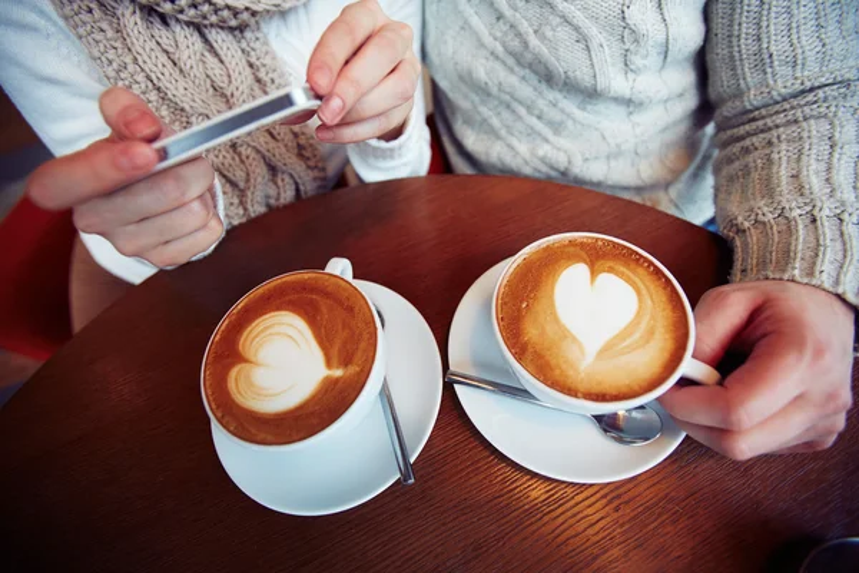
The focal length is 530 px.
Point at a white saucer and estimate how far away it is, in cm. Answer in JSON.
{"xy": [358, 447], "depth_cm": 32.7}
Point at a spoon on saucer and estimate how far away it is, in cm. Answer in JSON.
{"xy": [610, 424], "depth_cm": 32.0}
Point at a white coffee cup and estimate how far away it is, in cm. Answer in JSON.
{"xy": [619, 404], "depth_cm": 28.6}
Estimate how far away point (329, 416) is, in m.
0.298
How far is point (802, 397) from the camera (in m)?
0.292
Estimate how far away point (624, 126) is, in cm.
46.2
